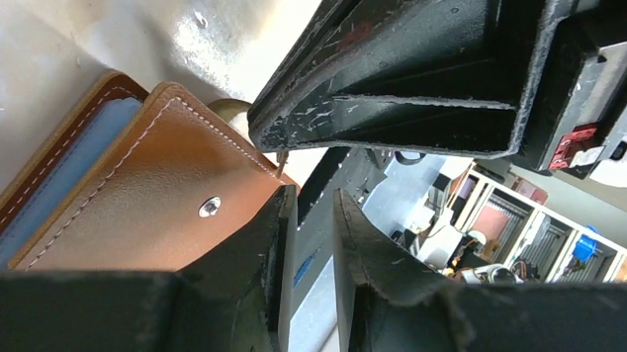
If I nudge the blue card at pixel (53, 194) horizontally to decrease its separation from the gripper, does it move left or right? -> Right
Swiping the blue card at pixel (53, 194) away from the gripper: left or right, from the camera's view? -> Left
